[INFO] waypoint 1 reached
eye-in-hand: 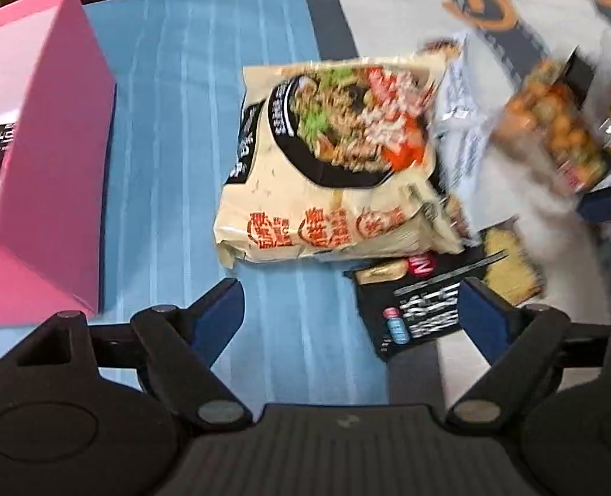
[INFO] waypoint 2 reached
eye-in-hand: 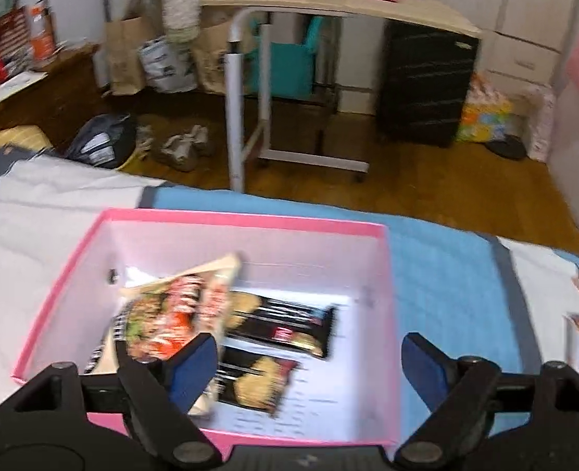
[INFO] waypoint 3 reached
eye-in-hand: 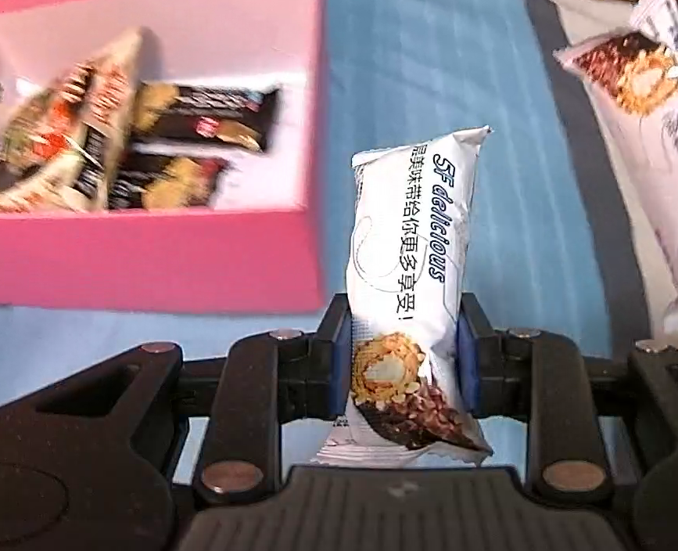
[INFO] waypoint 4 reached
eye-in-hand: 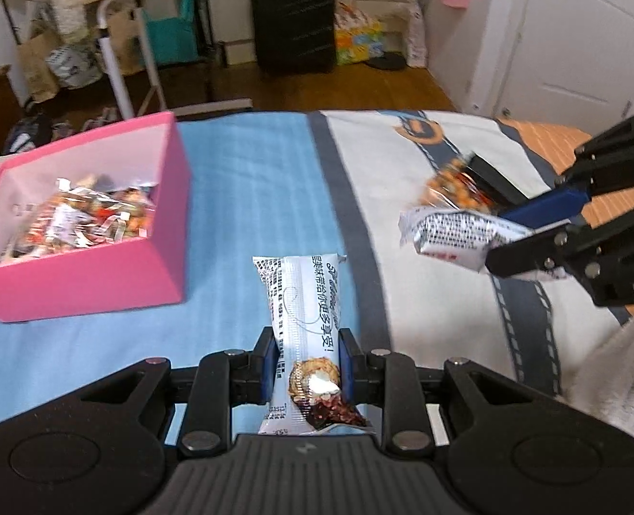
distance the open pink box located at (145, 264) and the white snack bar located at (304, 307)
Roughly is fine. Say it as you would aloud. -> Twenty-one centimetres
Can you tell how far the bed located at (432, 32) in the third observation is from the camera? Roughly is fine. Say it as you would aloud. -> Forty-seven centimetres
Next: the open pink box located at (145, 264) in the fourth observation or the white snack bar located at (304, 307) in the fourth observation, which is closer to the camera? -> The white snack bar
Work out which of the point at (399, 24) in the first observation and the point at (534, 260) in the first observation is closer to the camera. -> The point at (534, 260) in the first observation
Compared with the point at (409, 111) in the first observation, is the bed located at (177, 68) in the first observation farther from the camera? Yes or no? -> Yes
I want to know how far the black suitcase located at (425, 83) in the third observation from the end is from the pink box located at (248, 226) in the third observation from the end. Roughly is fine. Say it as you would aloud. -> One hundred twenty-five centimetres
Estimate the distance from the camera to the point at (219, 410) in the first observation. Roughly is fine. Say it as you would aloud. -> Seven centimetres
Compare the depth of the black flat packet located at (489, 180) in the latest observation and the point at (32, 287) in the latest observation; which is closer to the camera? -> The point at (32, 287) in the latest observation
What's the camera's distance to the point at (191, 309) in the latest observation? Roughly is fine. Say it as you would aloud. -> Thirty-six centimetres
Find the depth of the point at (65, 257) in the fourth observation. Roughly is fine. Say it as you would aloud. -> Twenty-seven centimetres
